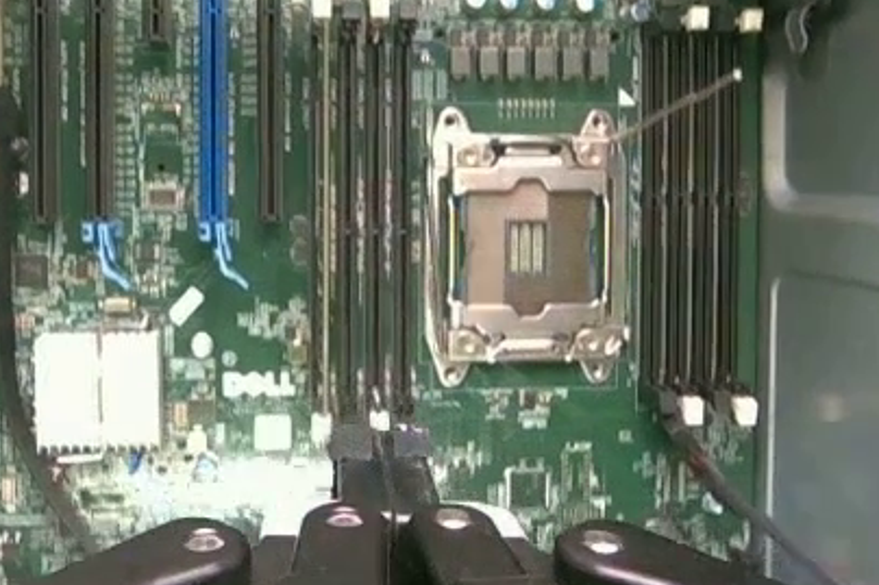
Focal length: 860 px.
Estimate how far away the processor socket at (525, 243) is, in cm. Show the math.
Real size ≈ 8.4 cm
Endpoints: (525, 135), (525, 362)
Apparent size = 362 − 135 = 227 px
Depth = focal length × real size / apparent size = 860 × 8.4 / 227 = 31.8 cm
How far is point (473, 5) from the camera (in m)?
0.31
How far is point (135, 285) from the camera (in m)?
0.32
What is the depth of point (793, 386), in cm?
31.0
